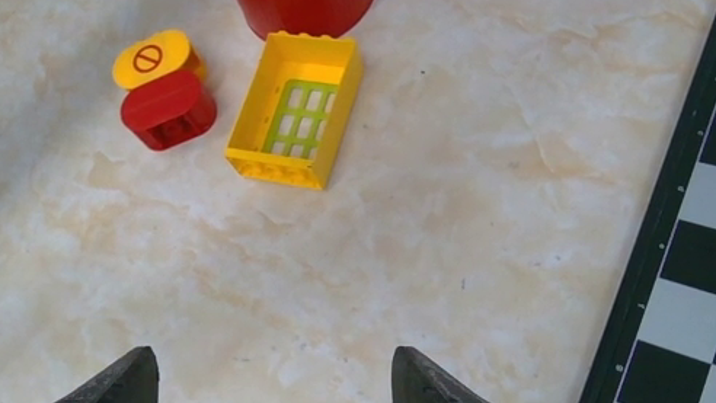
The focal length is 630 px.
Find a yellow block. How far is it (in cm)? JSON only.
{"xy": [160, 54], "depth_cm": 45.8}
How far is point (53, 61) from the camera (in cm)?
53.1
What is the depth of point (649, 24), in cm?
39.6
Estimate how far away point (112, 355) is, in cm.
43.2
